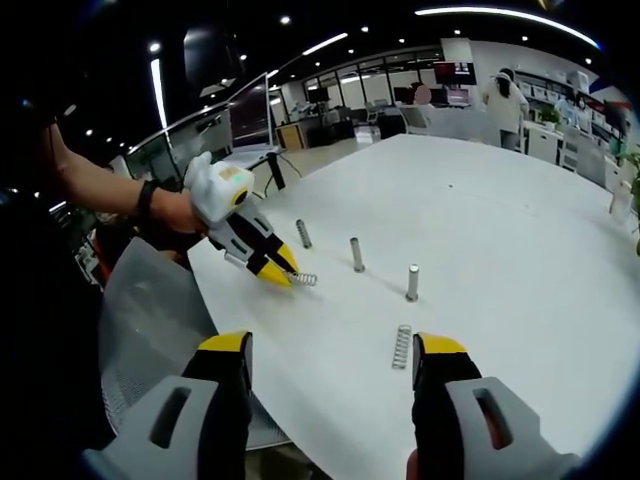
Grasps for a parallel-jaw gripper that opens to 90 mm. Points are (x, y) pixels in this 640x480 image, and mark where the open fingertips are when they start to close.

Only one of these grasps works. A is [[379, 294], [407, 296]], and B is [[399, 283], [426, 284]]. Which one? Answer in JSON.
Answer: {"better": "B", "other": "misses"}

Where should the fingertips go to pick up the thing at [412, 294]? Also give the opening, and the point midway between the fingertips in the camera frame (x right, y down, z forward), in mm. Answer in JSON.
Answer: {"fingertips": [[401, 294], [422, 275]], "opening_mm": 41, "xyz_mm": [104, 50, 244]}

